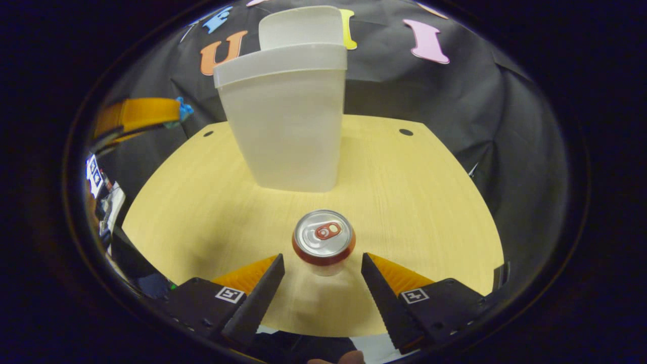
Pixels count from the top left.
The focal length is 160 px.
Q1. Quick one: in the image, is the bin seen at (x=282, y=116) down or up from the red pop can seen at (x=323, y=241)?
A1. up

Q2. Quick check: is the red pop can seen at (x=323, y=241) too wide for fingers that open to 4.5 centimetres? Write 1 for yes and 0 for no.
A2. 1

